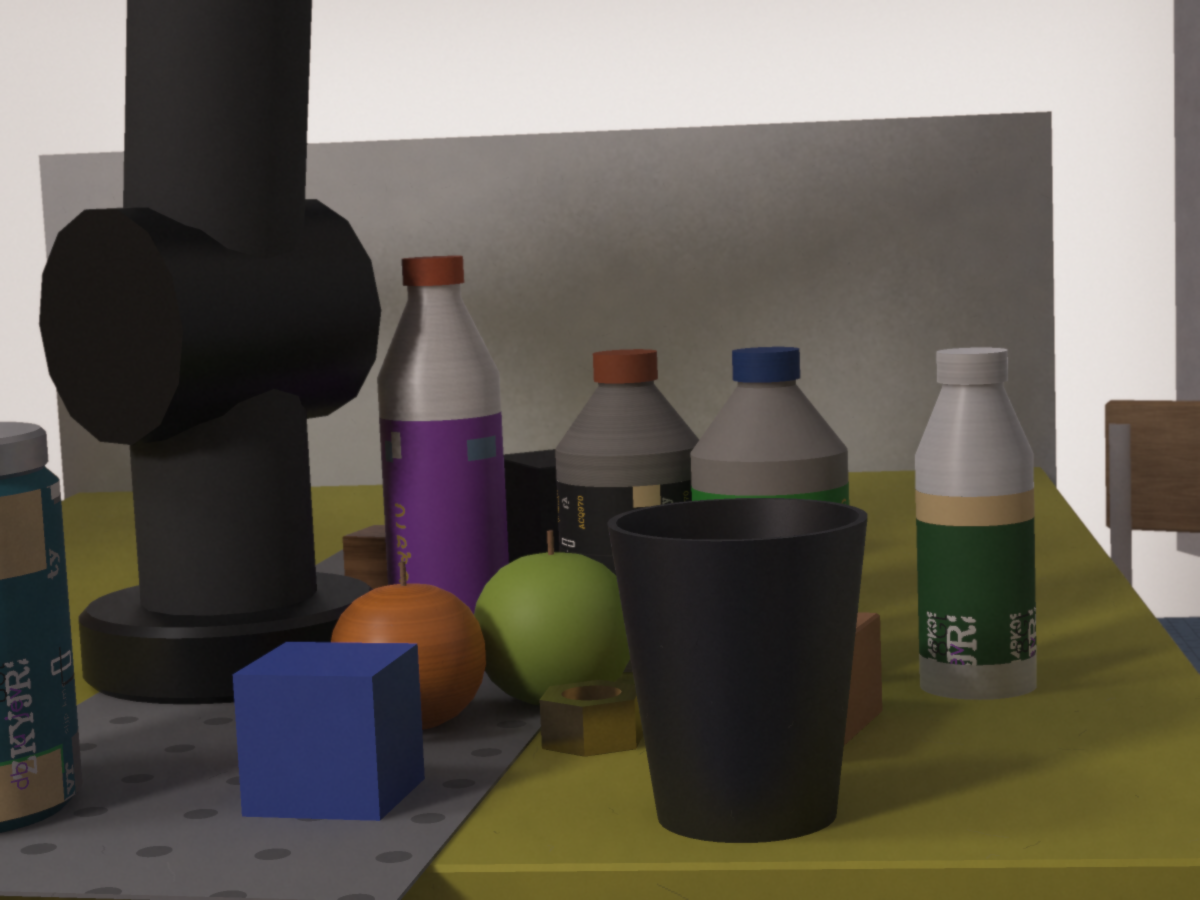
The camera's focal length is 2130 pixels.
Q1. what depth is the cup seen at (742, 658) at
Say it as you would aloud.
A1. Seventy-one centimetres

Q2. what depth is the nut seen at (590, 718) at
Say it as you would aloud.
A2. Eighty-four centimetres

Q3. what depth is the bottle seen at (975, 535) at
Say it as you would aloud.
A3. Ninety centimetres

